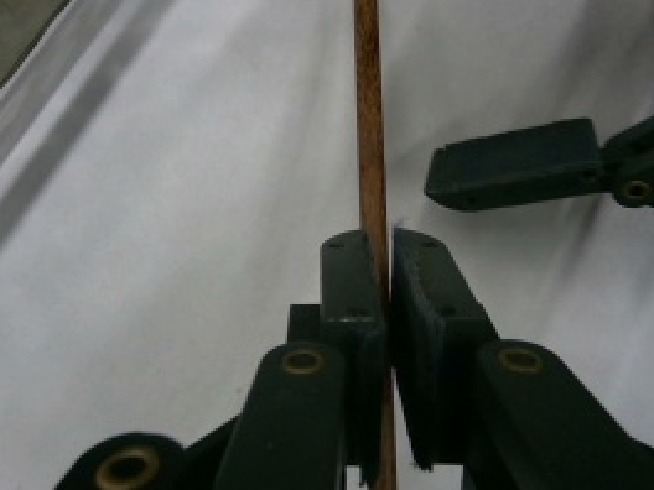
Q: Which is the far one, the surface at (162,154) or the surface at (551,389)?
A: The surface at (162,154).
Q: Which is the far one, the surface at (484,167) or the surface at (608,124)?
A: The surface at (608,124).
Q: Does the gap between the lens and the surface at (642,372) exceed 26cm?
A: Nope.
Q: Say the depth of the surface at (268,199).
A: Approx. 15.0cm.
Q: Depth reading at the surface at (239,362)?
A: Approx. 14.2cm.
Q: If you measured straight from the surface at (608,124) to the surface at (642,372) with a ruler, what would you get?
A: Approx. 7.5cm.
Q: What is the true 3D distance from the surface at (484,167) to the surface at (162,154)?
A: Approx. 8.7cm.
